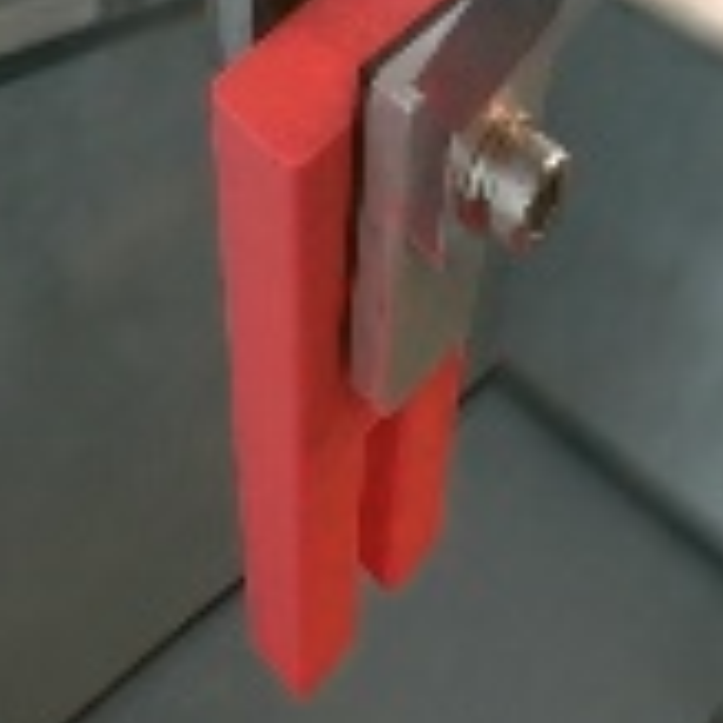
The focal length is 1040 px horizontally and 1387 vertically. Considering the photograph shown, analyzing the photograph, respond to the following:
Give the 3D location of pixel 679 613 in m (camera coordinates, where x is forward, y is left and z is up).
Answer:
(0.579, -0.175, -0.105)

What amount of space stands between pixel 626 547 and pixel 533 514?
5.5cm

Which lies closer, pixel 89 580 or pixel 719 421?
pixel 89 580

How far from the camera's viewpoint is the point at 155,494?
492mm

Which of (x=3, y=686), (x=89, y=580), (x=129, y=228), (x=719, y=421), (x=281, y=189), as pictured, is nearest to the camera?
(x=281, y=189)

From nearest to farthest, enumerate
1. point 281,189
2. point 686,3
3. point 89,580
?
point 281,189 < point 89,580 < point 686,3

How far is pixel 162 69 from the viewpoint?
0.525 m

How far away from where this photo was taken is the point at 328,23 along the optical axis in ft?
0.411

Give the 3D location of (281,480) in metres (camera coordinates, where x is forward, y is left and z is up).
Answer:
(0.147, 0.011, -0.013)

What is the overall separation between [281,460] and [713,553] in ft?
1.714

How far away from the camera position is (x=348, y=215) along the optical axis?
12.3cm

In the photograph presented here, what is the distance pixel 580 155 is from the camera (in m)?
0.695

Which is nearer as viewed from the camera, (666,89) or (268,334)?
(268,334)

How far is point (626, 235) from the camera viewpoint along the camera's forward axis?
672 millimetres

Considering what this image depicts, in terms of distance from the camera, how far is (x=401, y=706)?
0.499 m

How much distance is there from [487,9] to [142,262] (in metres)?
0.412

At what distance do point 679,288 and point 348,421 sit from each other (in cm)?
54.6

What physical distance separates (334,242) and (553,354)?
22.03 inches

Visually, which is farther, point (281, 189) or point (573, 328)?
point (573, 328)

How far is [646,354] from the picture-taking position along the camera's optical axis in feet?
2.129

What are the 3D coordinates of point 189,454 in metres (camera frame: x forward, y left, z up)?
(0.508, 0.085, -0.035)

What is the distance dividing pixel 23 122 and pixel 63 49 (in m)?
0.044

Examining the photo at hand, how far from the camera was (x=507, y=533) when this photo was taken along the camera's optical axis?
23.41 inches
